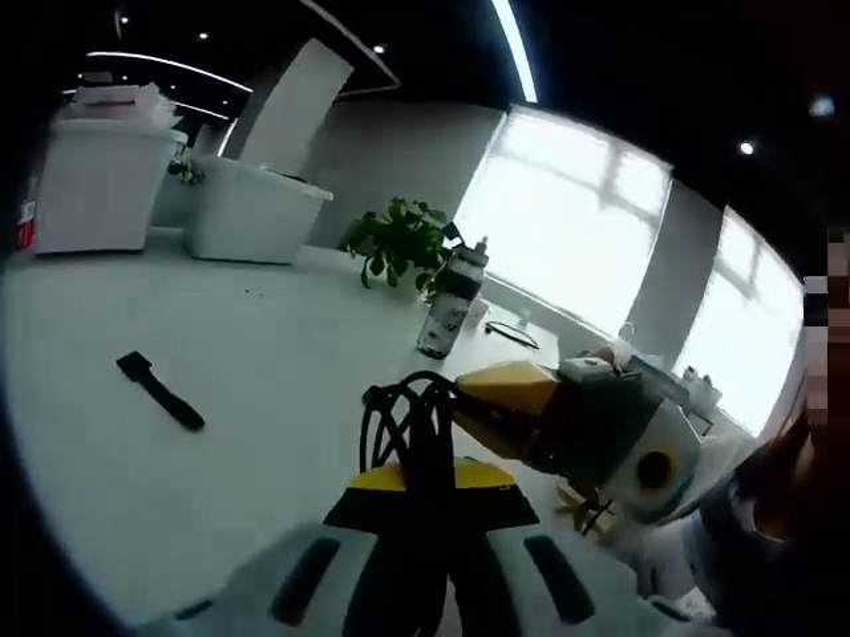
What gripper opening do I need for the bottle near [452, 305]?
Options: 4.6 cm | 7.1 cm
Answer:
7.1 cm
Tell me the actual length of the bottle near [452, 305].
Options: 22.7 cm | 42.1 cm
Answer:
22.7 cm
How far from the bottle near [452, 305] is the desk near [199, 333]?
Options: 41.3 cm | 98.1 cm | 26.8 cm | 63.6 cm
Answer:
41.3 cm
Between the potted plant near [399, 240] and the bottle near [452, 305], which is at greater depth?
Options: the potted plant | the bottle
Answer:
the potted plant
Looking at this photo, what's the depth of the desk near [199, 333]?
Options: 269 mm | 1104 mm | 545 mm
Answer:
269 mm
